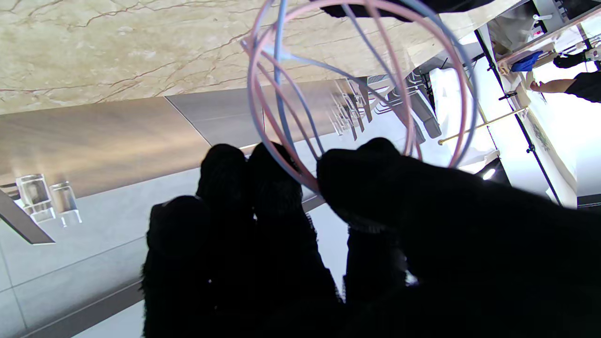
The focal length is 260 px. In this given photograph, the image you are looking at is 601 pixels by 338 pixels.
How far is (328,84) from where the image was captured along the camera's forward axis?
81.7cm

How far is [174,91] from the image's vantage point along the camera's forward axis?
0.440 m

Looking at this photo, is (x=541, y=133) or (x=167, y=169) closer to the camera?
(x=167, y=169)

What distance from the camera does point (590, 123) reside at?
2.300 m

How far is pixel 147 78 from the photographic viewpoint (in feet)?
1.240

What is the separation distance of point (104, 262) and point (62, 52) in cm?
28.1

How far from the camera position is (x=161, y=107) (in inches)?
18.59

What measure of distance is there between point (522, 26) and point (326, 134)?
211.7 centimetres

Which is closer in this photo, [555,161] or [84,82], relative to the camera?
[84,82]

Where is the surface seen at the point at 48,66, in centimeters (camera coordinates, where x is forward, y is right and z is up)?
(28.6, -28.7, 11.7)

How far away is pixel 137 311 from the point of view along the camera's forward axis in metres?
0.375

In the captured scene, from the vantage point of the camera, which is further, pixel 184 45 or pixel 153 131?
pixel 153 131

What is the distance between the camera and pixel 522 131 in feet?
5.377

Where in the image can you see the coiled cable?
(356, 89)

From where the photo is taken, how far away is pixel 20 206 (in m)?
0.338

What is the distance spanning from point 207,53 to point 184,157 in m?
0.199

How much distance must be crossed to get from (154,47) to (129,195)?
235 mm

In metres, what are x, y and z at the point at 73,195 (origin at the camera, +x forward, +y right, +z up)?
(0.372, -0.333, -0.040)
